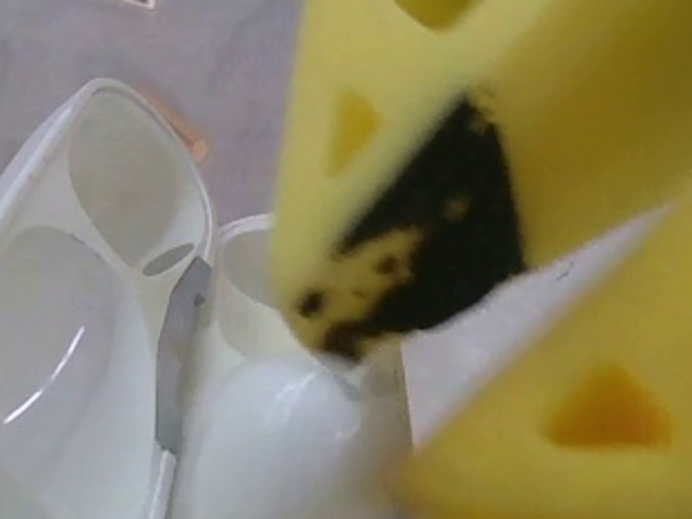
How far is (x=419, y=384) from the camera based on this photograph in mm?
385

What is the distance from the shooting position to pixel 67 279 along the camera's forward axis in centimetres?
6.9

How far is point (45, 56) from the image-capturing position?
0.493 meters

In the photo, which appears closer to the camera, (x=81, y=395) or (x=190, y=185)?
(x=81, y=395)

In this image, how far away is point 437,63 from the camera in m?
0.057

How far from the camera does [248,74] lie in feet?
1.715

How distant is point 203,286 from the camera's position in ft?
0.287

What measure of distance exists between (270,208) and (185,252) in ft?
1.164

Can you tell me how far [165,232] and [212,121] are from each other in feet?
1.329

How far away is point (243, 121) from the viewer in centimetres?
48.9

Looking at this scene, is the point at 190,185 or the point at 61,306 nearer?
the point at 61,306

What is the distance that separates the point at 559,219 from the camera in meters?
0.070

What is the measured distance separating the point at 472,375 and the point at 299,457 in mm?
342

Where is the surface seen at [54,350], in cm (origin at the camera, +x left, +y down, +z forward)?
(2.1, 0.7, 6.3)

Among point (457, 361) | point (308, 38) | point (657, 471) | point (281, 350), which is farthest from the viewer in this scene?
point (457, 361)

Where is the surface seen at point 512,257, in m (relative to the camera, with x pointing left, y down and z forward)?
(-0.013, 0.000, 0.071)

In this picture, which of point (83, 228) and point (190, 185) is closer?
point (83, 228)

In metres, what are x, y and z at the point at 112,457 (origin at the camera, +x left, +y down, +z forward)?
(0.016, 0.014, 0.061)

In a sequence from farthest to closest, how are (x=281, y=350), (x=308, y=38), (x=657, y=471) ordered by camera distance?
(x=281, y=350) → (x=308, y=38) → (x=657, y=471)

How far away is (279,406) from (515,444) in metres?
0.020

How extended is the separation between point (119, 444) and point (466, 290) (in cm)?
2.9

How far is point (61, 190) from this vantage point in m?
0.074
